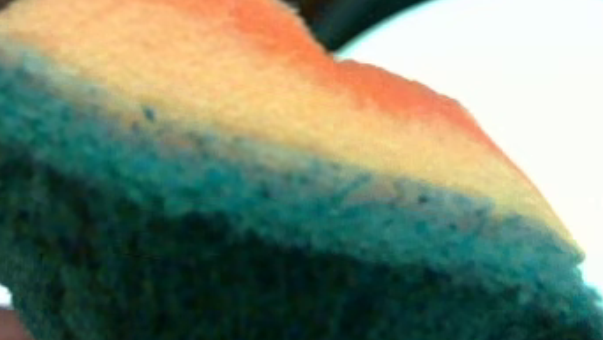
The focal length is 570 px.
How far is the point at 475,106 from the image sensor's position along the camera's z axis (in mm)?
223

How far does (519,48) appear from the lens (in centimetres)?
21.5

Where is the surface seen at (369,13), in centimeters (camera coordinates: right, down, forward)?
(2.2, -5.2, 19.5)

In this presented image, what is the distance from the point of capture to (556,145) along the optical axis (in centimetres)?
24.0

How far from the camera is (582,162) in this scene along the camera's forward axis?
247 mm

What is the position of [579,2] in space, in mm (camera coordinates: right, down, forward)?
(91, -55, 203)

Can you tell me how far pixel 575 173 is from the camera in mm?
248

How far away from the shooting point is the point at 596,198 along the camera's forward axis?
0.836 feet

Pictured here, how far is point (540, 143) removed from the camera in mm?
239

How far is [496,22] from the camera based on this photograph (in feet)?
0.672

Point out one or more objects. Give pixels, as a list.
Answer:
- green-and-orange sponge [238,212]
